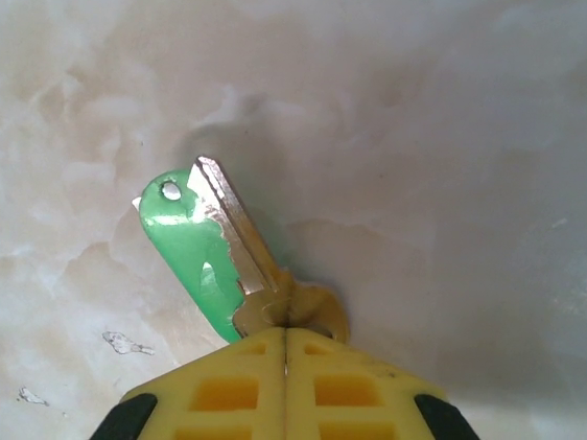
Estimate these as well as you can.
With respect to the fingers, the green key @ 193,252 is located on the left.
